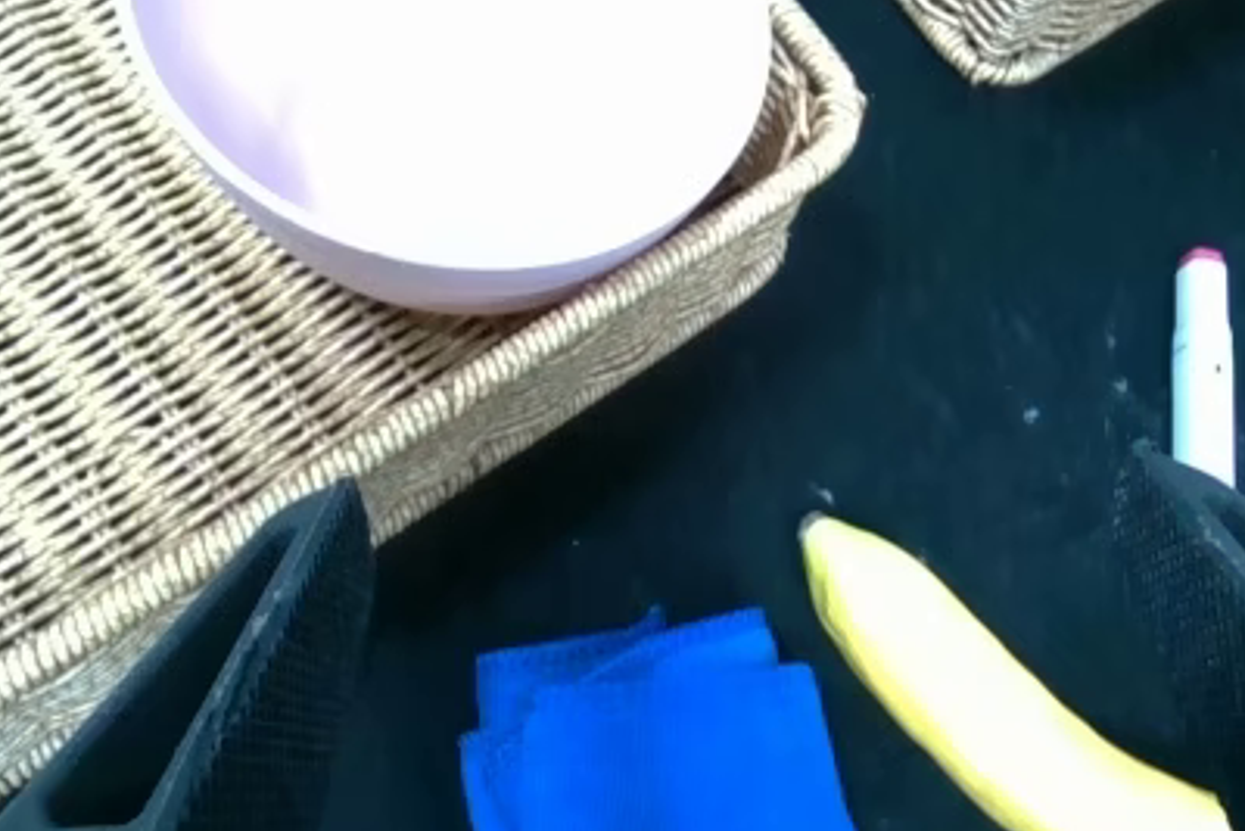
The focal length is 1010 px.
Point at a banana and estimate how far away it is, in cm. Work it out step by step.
Location: (1131, 829)
Edge pixels: (972, 798), (1052, 699)
Apparent size = √((1052 - 972)² + (798 - 699)²) = 127 px
Real size ≈ 3.5 cm
Distance from the camera = focal length · real size / apparent size = 1010 · 3.5 / 127 = 27.8 cm
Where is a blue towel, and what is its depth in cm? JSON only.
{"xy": [661, 826], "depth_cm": 23.3}
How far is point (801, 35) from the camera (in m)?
0.26
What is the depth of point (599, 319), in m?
0.23
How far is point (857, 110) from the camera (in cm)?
25.9
